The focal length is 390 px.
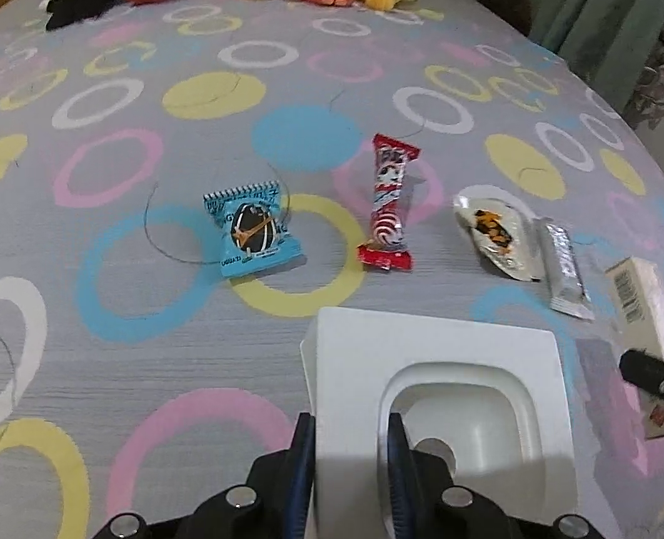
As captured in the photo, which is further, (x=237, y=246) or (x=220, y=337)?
(x=237, y=246)

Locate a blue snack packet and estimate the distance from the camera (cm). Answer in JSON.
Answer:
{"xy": [253, 232], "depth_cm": 23.8}

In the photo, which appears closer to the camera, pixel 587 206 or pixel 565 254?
pixel 565 254

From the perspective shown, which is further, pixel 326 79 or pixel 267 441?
pixel 326 79

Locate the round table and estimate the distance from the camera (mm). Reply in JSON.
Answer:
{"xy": [41, 296], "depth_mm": 202}

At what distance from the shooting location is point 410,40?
589mm

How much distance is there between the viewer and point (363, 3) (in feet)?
2.37

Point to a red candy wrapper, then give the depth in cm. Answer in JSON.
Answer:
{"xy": [384, 205], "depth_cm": 26.8}

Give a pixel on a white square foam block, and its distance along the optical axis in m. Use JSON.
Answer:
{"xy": [436, 408], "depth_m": 0.127}

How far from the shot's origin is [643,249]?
0.37m

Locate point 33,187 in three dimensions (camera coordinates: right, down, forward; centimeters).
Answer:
(-26.0, -8.3, 25.7)

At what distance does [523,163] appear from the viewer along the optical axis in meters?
0.40

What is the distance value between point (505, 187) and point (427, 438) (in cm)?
31.0

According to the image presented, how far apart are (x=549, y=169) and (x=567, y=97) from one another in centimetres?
37.9

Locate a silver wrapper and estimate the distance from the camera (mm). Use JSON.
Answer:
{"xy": [563, 267], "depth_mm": 290}

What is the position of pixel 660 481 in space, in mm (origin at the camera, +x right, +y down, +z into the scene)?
(273, 161, 191)

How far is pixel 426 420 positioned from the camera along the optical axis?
127 millimetres

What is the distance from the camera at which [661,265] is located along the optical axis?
1.180 feet

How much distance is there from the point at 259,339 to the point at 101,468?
4.56 inches

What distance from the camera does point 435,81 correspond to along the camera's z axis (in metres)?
0.49

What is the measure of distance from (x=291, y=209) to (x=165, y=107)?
0.20 m

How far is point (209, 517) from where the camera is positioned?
0.06m
